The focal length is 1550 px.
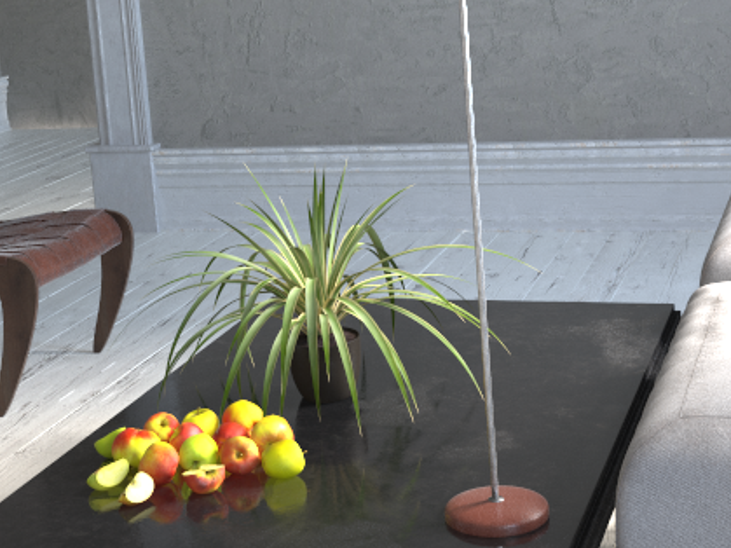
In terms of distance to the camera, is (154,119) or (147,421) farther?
(154,119)

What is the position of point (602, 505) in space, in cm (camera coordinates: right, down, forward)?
(32, 31, 218)

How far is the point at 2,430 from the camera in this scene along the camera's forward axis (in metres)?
3.46

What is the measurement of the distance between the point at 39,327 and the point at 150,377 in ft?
2.14

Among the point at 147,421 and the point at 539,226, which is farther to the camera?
the point at 539,226

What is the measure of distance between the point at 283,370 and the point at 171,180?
313cm

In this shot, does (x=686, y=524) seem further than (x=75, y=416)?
No

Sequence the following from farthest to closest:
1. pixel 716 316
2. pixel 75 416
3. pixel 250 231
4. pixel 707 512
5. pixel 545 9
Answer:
pixel 250 231 → pixel 545 9 → pixel 75 416 → pixel 716 316 → pixel 707 512

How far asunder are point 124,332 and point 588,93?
1.67 metres

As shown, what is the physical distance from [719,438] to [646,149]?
9.79 feet

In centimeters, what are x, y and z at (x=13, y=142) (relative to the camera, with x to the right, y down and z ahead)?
(-179, -66, 772)

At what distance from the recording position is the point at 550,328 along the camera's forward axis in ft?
9.59

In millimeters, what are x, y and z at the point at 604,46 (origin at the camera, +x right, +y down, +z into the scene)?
(738, -705, 4791)

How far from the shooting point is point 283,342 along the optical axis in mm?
2306

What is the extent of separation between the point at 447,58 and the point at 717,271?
2283 millimetres

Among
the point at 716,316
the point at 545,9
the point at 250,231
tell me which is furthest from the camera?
the point at 250,231

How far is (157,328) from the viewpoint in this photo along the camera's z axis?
4179 mm

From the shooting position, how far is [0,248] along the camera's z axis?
3646 millimetres

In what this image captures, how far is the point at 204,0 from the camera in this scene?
515cm

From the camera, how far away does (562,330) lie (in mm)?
2908

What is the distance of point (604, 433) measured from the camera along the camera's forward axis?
238 centimetres

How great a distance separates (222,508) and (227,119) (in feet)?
10.4

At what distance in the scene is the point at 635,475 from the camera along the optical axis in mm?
1900
